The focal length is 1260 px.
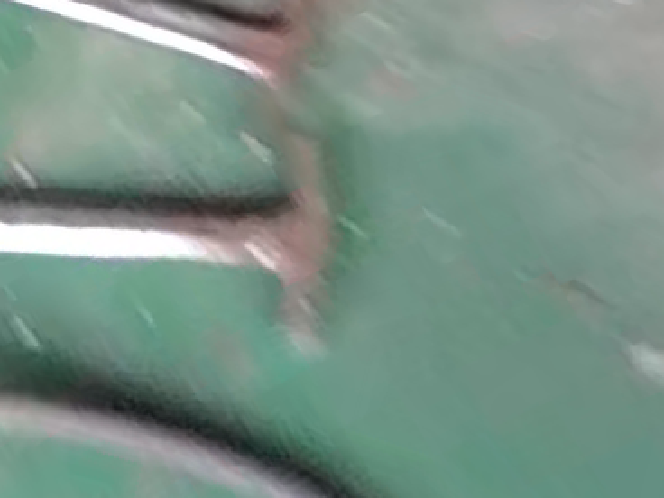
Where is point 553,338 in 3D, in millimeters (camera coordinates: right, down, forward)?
(108, 44, 624)

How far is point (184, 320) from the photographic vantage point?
599 mm

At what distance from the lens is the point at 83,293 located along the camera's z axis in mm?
598

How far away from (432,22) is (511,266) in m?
0.13

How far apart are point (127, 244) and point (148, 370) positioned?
61mm

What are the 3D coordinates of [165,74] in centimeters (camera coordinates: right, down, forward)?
(-8.4, -8.7, 62.7)

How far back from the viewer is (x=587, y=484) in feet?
2.02

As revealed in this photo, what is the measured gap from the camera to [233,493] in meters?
0.57

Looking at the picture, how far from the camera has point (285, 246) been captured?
0.60 metres

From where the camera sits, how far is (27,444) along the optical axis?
0.58 meters

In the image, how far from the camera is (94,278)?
1.967 feet

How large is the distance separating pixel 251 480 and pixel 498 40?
256mm

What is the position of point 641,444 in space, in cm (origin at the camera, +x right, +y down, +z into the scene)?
(15.0, 9.5, 61.7)

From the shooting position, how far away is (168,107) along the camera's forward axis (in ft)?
2.05

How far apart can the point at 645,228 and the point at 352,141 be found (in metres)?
0.15

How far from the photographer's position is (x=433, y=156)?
640 mm

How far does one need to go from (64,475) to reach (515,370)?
223mm
